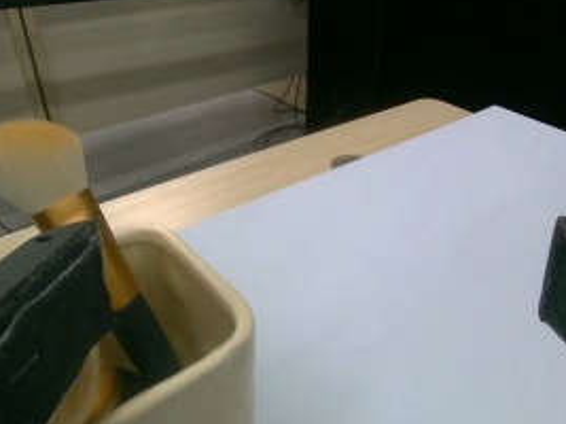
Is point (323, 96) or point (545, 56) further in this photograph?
point (323, 96)

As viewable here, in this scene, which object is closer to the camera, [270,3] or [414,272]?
[414,272]

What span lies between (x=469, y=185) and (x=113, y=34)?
122.4 cm

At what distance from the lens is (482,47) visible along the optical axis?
1.14 m

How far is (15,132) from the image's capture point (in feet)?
0.49

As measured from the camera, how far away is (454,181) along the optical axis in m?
0.45

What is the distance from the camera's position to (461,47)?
119.5 centimetres

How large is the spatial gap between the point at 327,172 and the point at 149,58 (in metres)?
1.19

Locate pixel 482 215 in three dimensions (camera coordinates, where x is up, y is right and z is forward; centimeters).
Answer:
(-0.3, 17.5, 40.6)

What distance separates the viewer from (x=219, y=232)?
37.0 centimetres

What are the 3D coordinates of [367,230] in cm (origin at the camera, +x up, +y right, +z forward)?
(-1.5, 7.0, 37.9)

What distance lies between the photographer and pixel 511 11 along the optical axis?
1045 millimetres

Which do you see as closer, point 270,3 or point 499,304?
point 499,304

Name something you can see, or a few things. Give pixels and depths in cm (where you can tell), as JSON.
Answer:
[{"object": "cup", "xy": [179, 374]}, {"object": "brush", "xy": [34, 168], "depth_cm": 14.7}]

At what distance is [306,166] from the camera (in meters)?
0.50

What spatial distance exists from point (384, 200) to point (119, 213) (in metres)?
0.24

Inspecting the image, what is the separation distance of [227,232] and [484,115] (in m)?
0.40

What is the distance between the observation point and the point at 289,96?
197.2 cm
